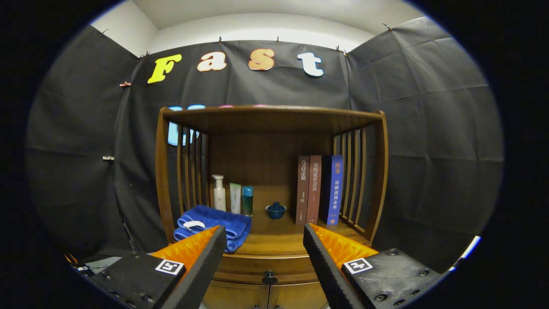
Q: Given the countertop located at (275, 236) and the closed drawer located at (268, 263), return the one farther from the camera.
A: The more distant is the countertop.
Q: Which is nearest the camera out of the surface at (323, 41) and the surface at (338, 121)?
A: The surface at (338, 121), it seems.
Q: Of the surface at (192, 202) and the surface at (154, 169), is the latter farther from the camera?
A: yep
Q: Straight-line distance, the surface at (154, 169) to the surface at (192, 202) in cm? A rough figure will do.
A: Just about 68cm.
Q: Say the depth of the surface at (383, 66). In cm, please. A rough figure will do.
A: Somewhere near 80cm.
Q: Is the surface at (173, 175) more than 72cm from where the picture was taken?
A: yep
Q: Report the point-to-point distance between the countertop located at (275, 236) and the closed drawer located at (268, 263). In cm, please. A rough figure will do.
A: Approximately 12cm.
Q: Let me know the depth of the surface at (366, 55). In cm, please. A rough figure will do.
A: The depth is 93cm.
